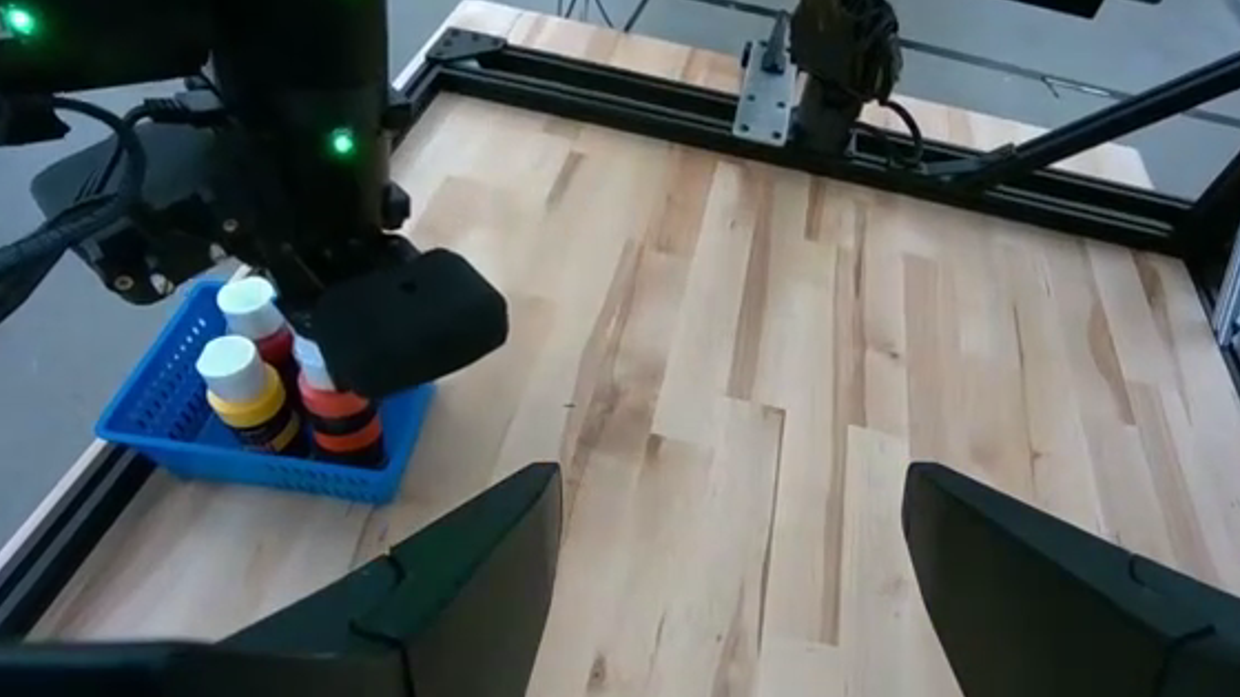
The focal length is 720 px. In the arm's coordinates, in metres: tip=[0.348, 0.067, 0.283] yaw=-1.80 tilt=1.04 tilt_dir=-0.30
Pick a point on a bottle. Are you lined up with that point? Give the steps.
Bottle: at (251, 403)
Where the gripper would land if lowered straight down: below the image
Offset right in the image: about -0.199 m
Offset up in the image: about 0.156 m
Image right, in the arm's axes = (cos(yaw), sin(yaw)) = (cos(-1.80), sin(-1.80)) = (-0.227, -0.974)
Image up, in the arm's axes = (-sin(yaw), cos(yaw)) = (0.974, -0.227)
Move = offset right * image right + offset up * image up = -0.199 * (-0.227, -0.974) + 0.156 * (0.974, -0.227) = (0.197, 0.158) m
New position = tip + move = (0.348, 0.067) + (0.197, 0.158) = (0.545, 0.225) m
Distance to move = sqrt(0.197^2 + 0.158^2) = 0.253 m
Lined up (within 0.02 m)? 0.253 >= 0.02, so no
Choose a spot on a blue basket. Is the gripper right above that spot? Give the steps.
Blue basket: at (158, 417)
Where the gripper would land if lowered straight down: below the image
Offset right in the image: about -0.269 m
Offset up in the image: about 0.172 m
Image right, in the arm's axes = (cos(yaw), sin(yaw)) = (cos(-1.80), sin(-1.80)) = (-0.227, -0.974)
Image up, in the arm's axes = (-sin(yaw), cos(yaw)) = (0.974, -0.227)
Move = offset right * image right + offset up * image up = -0.269 * (-0.227, -0.974) + 0.172 * (0.974, -0.227) = (0.229, 0.223) m
New position = tip + move = (0.348, 0.067) + (0.229, 0.223) = (0.577, 0.290) m
Distance to move = sqrt(0.229^2 + 0.223^2) = 0.320 m
Lined up (within 0.02 m)? 0.320 >= 0.02, so no
